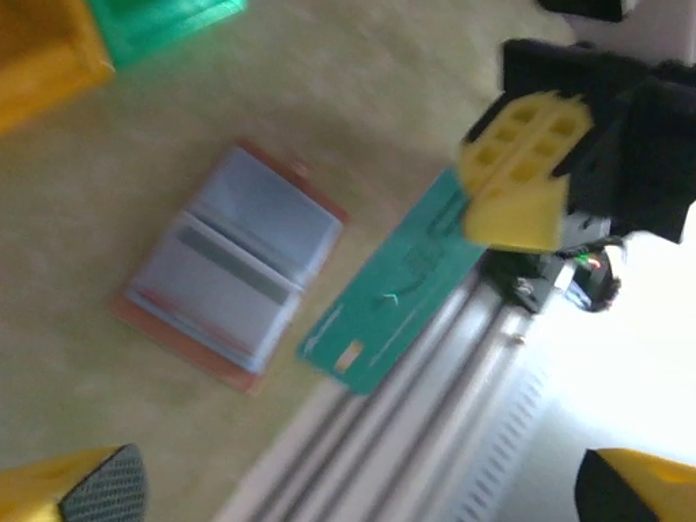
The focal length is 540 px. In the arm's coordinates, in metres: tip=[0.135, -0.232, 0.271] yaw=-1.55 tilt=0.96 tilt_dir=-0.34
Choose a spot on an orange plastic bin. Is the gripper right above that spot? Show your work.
Orange plastic bin: pixel (11, 42)
Where the gripper would land: (165, 459)
Offset right in the picture ≈ -0.130 m
Offset up in the picture ≈ 0.247 m
Picture right, in the arm's axes = (cos(yaw), sin(yaw)) = (cos(-1.55), sin(-1.55)) = (0.021, -1.000)
Picture up, in the arm's axes = (-sin(yaw), cos(yaw)) = (1.000, 0.021)
Move = offset right × picture right + offset up × picture up = -0.130 × (0.021, -1.000) + 0.247 × (1.000, 0.021) = (0.244, 0.135) m
Target = tip + move = (0.135, -0.232) + (0.244, 0.135) = (0.379, -0.097) m
Length of the move = √(0.244² + 0.135²) = 0.279 m
Lined up (within 0.02 m)? 0.279 ≥ 0.02, so no
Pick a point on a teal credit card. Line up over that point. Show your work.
Teal credit card: pixel (404, 283)
Where the gripper would land: (165, 459)
Offset right in the picture ≈ 0.053 m
Offset up in the picture ≈ 0.062 m
Picture right, in the arm's axes = (cos(yaw), sin(yaw)) = (cos(-1.55), sin(-1.55)) = (0.021, -1.000)
Picture up, in the arm's axes = (-sin(yaw), cos(yaw)) = (1.000, 0.021)
Move = offset right × picture right + offset up × picture up = 0.053 × (0.021, -1.000) + 0.062 × (1.000, 0.021) = (0.063, -0.052) m
Target = tip + move = (0.135, -0.232) + (0.063, -0.052) = (0.198, -0.284) m
Length of the move = √(0.063² + (-0.052)²) = 0.082 m
Lined up before moving (within 0.02 m)? 0.082 ≥ 0.02, so no
